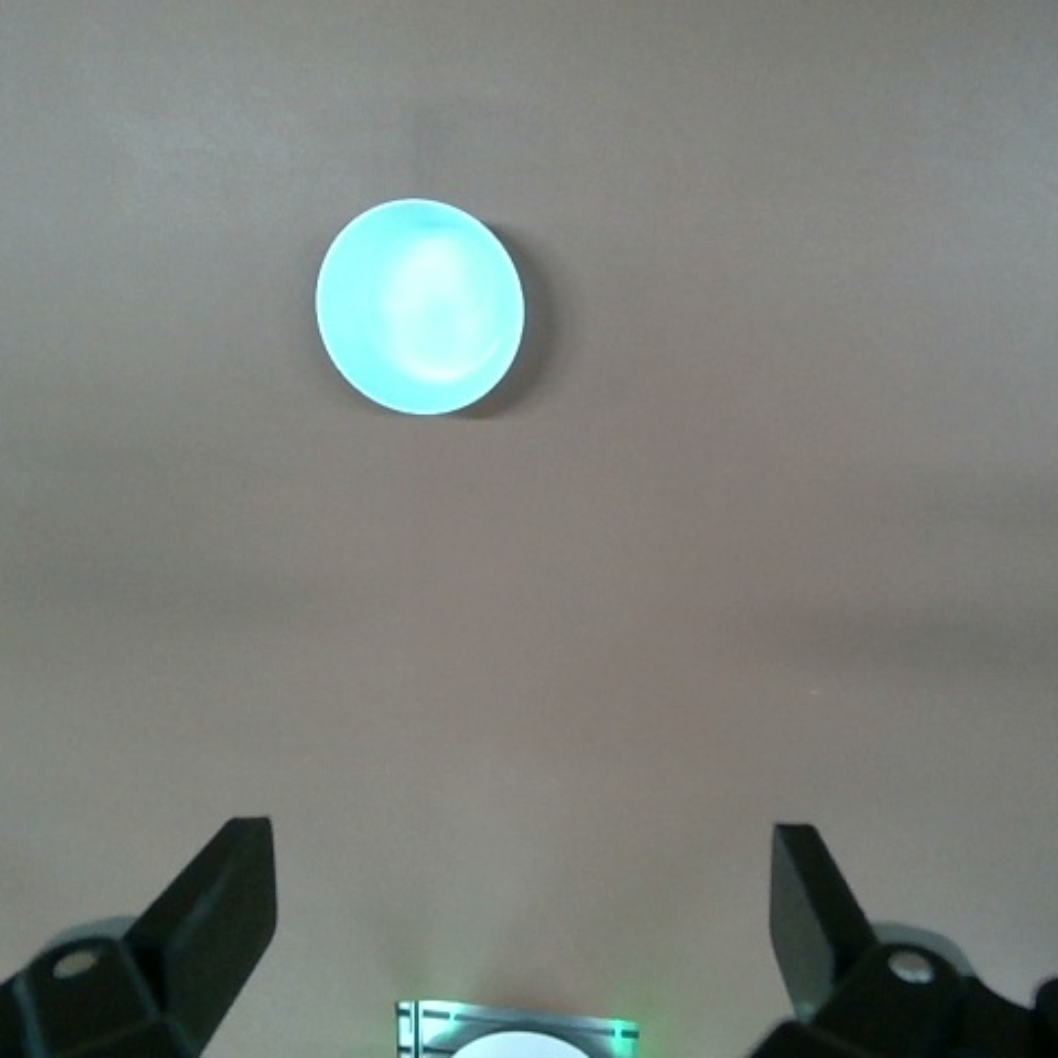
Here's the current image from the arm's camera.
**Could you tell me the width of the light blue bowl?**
Side to side, the width of the light blue bowl is about 12.1 centimetres.

